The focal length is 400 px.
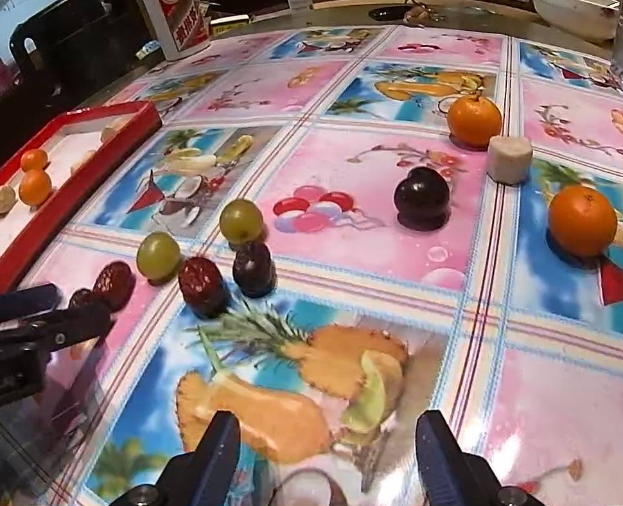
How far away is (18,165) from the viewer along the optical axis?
381mm

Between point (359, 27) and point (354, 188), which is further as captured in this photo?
point (359, 27)

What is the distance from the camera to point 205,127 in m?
0.330

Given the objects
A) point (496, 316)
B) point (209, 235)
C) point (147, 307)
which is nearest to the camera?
point (496, 316)

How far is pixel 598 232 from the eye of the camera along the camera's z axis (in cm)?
14.6

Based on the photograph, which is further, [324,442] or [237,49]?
[237,49]

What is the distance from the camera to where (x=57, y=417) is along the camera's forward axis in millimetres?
160

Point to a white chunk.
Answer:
(508, 157)

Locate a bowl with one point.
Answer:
[574, 6]

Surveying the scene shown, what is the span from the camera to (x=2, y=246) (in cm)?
29.0

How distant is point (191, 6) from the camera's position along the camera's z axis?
0.506 metres

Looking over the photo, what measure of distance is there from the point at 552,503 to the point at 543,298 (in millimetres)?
89

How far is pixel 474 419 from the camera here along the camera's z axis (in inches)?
4.94

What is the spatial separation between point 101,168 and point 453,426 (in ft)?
1.060

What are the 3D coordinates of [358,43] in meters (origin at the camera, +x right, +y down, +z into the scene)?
(0.052, -0.253, 0.424)

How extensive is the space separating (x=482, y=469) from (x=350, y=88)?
31.8 cm

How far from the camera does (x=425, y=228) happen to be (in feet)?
0.640

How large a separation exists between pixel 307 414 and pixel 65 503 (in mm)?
124

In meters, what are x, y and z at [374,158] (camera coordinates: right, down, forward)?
(0.039, -0.061, 0.244)
